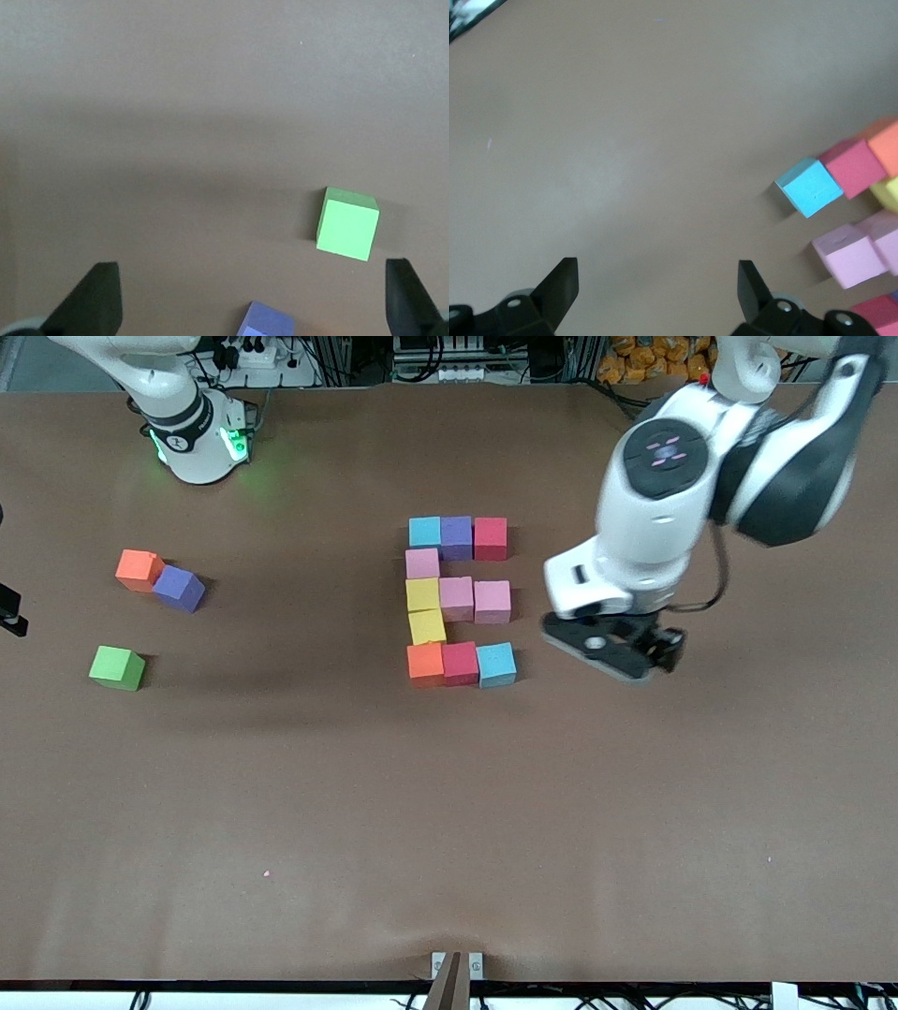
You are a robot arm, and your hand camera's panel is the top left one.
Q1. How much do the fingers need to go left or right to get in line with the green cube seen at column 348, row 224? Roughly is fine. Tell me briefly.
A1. Looks like 0.09 metres right.

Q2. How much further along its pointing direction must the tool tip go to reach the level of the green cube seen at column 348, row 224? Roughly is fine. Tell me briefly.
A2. Still 0.33 metres.

